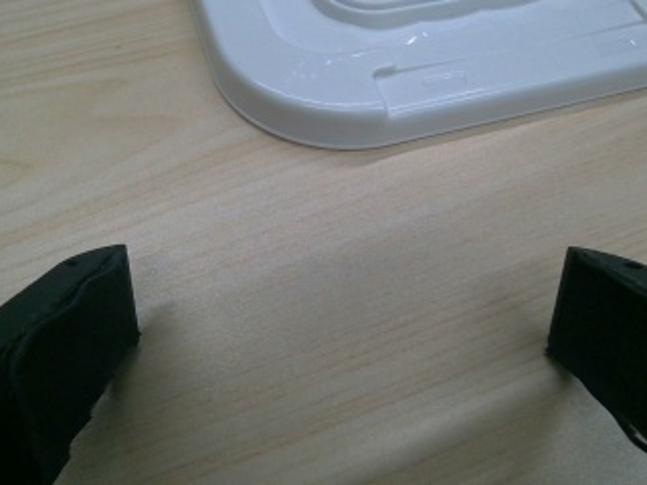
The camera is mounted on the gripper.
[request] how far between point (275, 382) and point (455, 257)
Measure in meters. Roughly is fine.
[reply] 0.05 m
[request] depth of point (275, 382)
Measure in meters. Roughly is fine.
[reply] 0.09 m
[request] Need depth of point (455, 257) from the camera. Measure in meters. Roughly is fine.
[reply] 0.11 m
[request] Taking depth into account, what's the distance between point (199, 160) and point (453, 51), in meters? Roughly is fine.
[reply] 0.08 m
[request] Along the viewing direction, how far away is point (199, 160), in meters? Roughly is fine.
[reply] 0.12 m
